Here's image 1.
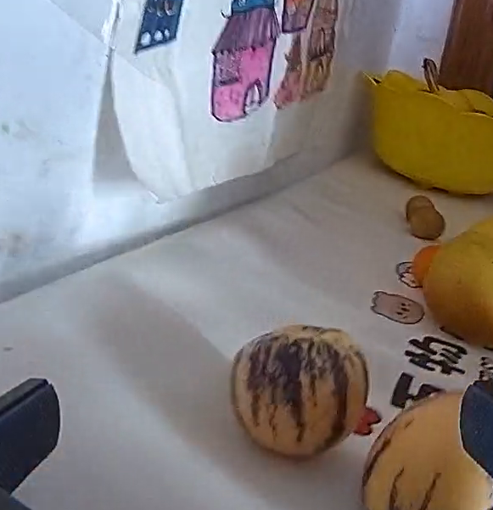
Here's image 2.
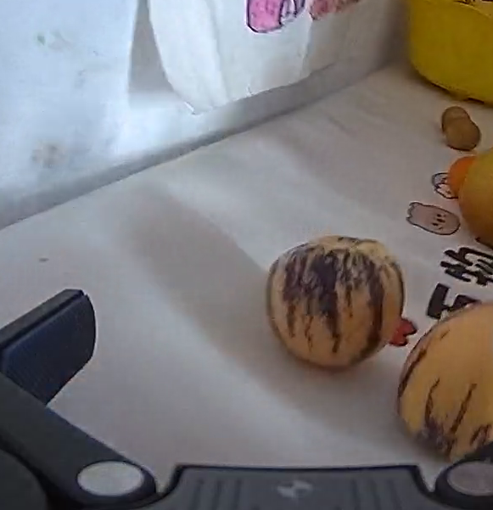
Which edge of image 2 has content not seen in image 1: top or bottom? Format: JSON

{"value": "bottom"}

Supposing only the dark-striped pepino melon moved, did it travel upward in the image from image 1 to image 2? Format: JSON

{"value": "yes"}

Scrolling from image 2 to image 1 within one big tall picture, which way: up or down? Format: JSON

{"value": "up"}

